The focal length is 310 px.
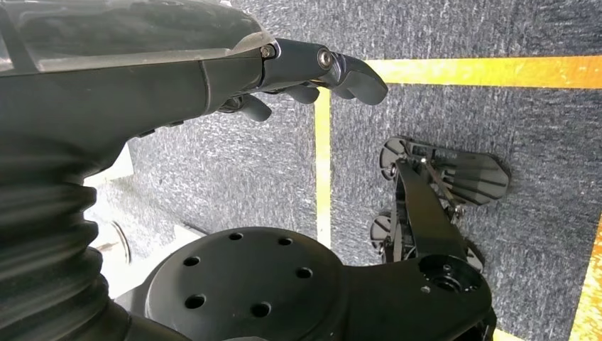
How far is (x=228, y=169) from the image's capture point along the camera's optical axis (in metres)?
1.157

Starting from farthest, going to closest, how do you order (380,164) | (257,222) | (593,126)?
(257,222), (380,164), (593,126)

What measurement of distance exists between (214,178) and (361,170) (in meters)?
0.675

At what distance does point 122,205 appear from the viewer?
2015 mm

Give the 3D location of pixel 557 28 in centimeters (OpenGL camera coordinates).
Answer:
(40.2, 22.6, -47.7)

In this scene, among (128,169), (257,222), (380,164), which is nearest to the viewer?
(380,164)

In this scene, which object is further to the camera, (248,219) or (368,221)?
(248,219)

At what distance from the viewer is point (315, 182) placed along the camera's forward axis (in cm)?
89.6

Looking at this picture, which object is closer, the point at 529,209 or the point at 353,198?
the point at 529,209

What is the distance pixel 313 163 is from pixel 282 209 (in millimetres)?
225

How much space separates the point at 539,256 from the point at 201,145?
1109 mm

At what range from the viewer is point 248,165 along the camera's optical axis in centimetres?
107.6

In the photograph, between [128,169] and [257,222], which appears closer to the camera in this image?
[257,222]

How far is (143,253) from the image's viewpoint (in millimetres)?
2017

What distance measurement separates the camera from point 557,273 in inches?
22.20

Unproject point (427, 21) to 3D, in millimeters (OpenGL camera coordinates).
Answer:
(247, 294, -594)

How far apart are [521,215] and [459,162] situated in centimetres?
14.8

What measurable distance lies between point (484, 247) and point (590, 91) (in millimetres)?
332

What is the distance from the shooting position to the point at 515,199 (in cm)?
57.4

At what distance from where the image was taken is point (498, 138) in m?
0.564

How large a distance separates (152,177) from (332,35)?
1262 millimetres

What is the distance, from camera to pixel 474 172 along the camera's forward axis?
1.935 feet

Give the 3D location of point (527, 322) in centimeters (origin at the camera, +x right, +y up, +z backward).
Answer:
(46.2, -30.4, -62.0)
